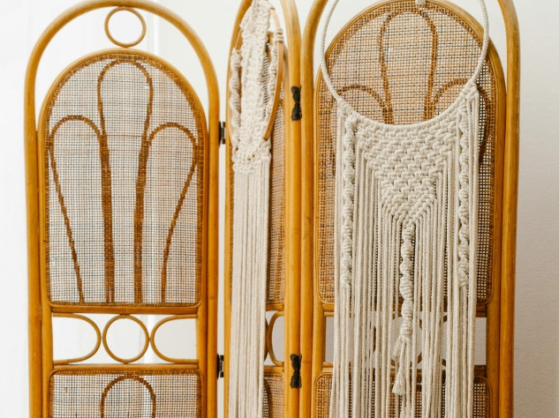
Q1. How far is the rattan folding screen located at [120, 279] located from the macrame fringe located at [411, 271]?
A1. 74cm

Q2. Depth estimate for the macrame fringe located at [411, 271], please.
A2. 293cm

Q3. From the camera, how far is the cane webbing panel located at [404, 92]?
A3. 294cm

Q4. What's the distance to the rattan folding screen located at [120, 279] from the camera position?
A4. 334cm

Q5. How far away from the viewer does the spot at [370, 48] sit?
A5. 296cm

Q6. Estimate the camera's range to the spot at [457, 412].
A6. 292cm

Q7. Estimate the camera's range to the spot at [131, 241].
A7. 334cm

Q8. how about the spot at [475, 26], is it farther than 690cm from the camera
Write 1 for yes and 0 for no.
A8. 0

